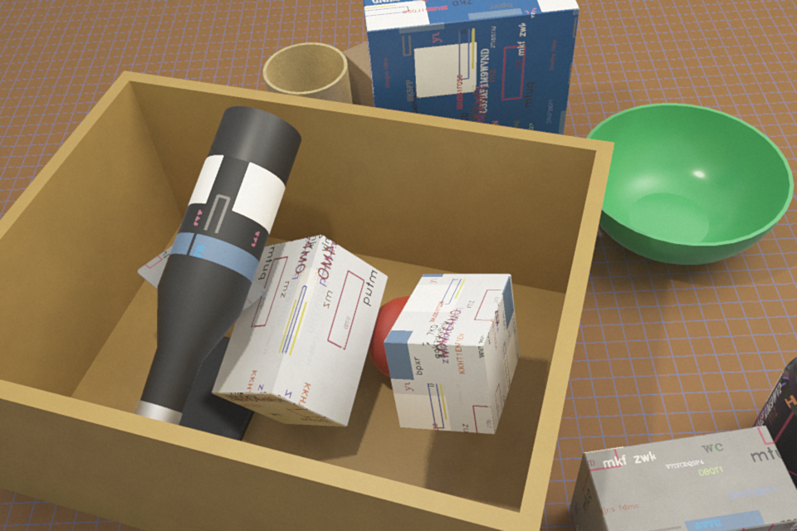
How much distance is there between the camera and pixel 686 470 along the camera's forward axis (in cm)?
50.3

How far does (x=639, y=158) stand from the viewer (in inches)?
30.57

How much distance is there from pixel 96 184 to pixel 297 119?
0.169 metres

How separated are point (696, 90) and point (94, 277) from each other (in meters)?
0.642

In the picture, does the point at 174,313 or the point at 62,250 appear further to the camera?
the point at 62,250

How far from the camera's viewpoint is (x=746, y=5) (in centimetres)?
97.0

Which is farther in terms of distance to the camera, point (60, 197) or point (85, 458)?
point (60, 197)

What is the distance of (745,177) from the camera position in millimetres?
739

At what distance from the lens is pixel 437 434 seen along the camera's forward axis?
621mm

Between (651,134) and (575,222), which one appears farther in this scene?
(651,134)

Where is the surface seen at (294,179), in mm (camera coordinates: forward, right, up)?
(692, -90, 74)

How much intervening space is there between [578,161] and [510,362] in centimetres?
15.5

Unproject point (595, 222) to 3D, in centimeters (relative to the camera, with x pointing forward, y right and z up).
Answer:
(52.8, 12.9, 2.8)

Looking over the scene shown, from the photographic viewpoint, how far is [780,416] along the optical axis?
0.548m

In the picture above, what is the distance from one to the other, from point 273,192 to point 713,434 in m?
0.336

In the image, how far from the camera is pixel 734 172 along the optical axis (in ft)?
2.458

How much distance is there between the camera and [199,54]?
97.1 cm
